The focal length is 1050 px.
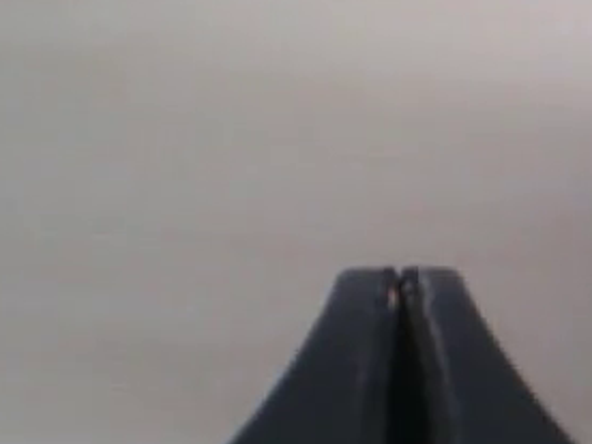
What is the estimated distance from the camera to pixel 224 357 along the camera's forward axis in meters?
0.413

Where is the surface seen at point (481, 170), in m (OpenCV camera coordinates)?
(0.089, -0.024, 0.502)

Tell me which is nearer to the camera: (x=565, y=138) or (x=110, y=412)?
(x=110, y=412)

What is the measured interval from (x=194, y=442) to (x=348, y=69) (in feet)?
0.891

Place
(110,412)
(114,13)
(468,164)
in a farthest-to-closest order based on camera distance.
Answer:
1. (114,13)
2. (468,164)
3. (110,412)

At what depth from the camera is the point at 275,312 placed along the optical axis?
0.432 metres

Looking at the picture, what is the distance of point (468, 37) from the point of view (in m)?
0.617

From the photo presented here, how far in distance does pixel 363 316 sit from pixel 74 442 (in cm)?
30.0

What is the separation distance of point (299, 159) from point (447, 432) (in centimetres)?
43.7

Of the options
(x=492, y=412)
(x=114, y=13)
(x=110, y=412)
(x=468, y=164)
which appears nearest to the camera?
(x=492, y=412)

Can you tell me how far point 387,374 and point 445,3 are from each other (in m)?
0.590

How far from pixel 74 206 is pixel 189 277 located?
8.0cm

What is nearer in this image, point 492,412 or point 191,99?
point 492,412

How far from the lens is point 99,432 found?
389 millimetres

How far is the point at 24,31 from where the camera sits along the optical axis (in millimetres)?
658

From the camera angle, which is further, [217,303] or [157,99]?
[157,99]

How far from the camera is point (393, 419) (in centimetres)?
9.5

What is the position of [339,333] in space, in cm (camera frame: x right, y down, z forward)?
(0.4, 1.0, 10.1)

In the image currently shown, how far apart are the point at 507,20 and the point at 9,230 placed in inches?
12.56

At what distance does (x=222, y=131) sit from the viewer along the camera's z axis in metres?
0.545

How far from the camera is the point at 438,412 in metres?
0.088

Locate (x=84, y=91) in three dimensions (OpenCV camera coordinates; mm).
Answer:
(-116, -72, 589)

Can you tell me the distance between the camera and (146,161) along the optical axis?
52.7 cm
